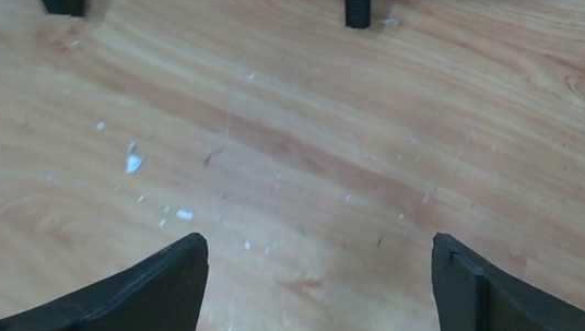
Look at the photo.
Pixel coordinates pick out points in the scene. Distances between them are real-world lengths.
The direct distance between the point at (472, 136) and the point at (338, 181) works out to 0.075m.
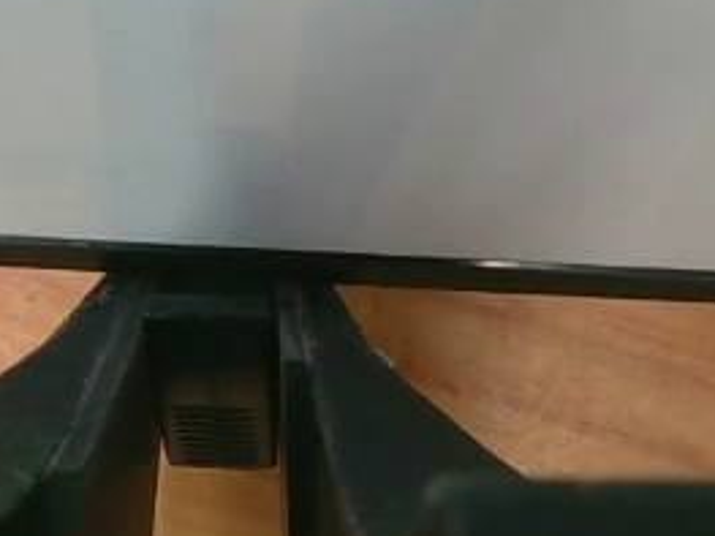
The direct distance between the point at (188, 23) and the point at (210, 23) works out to 0.002m.
